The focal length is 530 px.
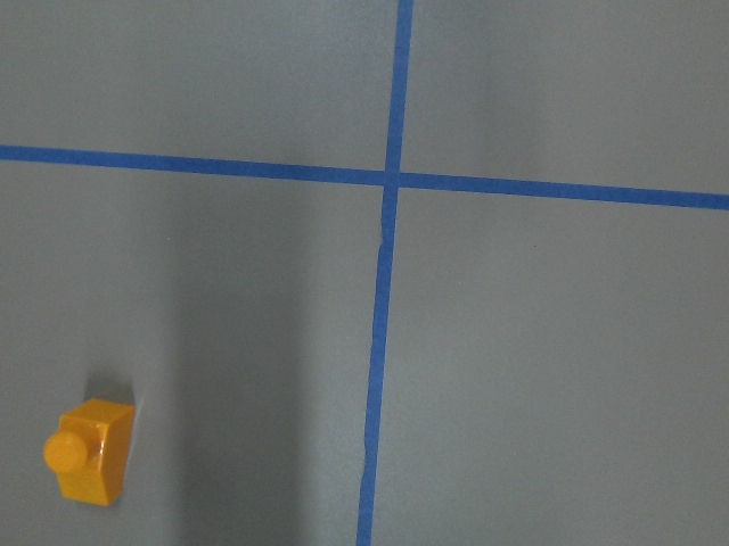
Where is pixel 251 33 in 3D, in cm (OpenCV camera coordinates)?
(-7.6, -15.7, 34.7)

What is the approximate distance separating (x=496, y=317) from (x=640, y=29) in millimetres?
211

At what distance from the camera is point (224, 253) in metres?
0.356

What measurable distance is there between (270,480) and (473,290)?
0.626ft

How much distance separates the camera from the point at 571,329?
354mm

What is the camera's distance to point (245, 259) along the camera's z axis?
0.356 meters

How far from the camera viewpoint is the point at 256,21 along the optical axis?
34.7 cm

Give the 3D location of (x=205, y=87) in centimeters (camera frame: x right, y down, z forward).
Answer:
(-10.6, -12.3, 35.0)

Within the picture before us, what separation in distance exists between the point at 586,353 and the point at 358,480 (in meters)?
0.177

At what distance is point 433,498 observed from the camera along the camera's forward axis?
0.362 m

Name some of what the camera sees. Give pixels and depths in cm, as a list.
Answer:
- orange block (88, 453): 32.6 cm

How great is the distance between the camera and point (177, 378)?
1.185 feet

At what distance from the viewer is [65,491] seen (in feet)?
1.105

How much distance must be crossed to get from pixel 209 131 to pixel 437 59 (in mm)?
159

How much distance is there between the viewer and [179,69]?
0.349m
